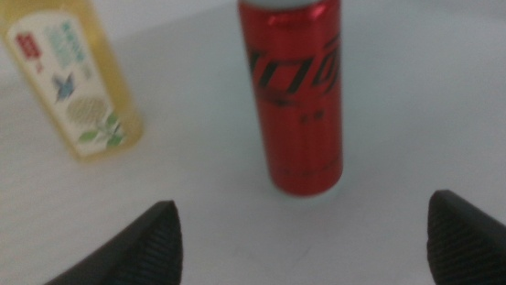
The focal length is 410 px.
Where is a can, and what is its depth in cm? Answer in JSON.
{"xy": [295, 79], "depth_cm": 22.1}
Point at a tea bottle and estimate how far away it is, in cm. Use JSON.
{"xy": [68, 64], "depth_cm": 28.3}
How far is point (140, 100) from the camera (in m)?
0.411
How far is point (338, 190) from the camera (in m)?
0.296
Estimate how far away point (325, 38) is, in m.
0.211
